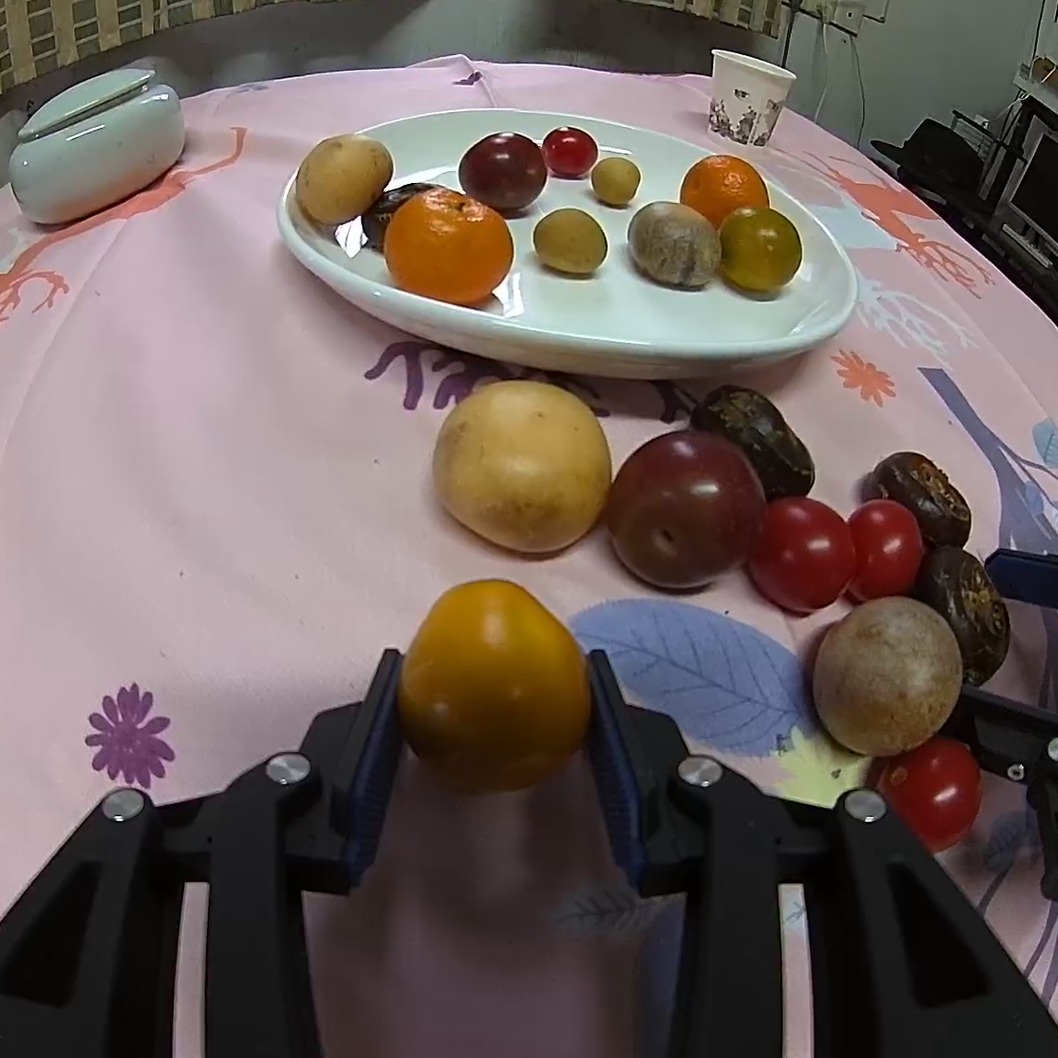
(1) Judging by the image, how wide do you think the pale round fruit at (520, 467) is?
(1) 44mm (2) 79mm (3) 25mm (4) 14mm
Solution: 1
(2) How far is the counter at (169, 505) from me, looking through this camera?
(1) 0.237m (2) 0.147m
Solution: 2
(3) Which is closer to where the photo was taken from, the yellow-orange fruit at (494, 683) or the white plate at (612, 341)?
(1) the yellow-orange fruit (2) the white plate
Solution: 1
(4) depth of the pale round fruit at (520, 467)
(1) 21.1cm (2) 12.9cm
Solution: 2
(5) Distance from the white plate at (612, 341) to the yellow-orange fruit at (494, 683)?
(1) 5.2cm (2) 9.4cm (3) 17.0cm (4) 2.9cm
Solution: 2
